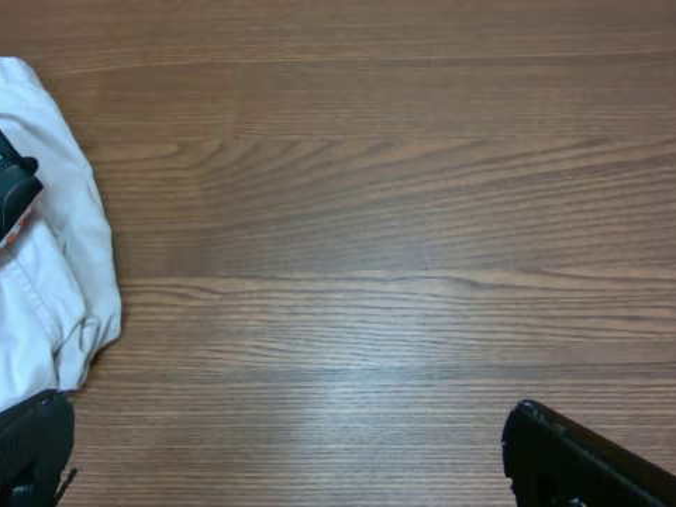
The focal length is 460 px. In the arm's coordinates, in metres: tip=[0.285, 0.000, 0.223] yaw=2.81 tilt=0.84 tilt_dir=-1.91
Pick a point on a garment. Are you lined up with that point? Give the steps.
Garment: at (6, 342)
Going straight down, the gripper lands at: (284, 433)
Gap right in the picture: about -0.163 m
Gap up in the picture: about 0.046 m
Picture right, in the arm's axes = (cos(yaw), sin(yaw)) = (cos(2.81), sin(2.81)) = (-0.946, 0.326)
Picture up, in the arm's axes = (-sin(yaw), cos(yaw)) = (-0.326, -0.946)
Move = gap right * picture right + gap up * picture up = -0.163 * (-0.946, 0.326) + 0.046 * (-0.326, -0.946) = (0.139, -0.097) m
Target = tip + move = (0.285, 0.000) + (0.139, -0.097) = (0.424, -0.097) m
Distance to move = sqrt(0.139^2 + (-0.097)^2) = 0.169 m
Lined up (within 0.02 m)? 0.169 >= 0.02, so no
